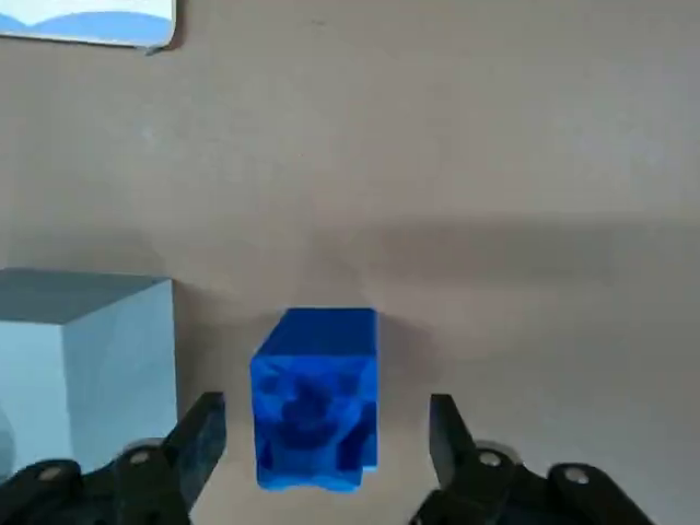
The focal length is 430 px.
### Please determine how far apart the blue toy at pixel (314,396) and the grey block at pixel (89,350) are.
85 millimetres.

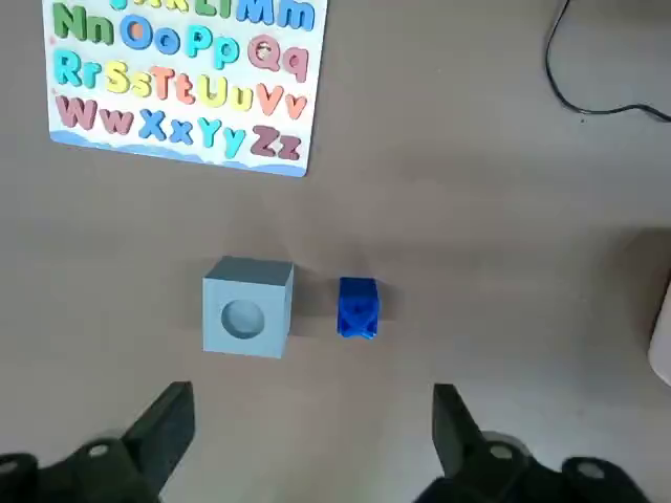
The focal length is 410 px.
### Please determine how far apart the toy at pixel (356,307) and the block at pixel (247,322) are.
127 millimetres.

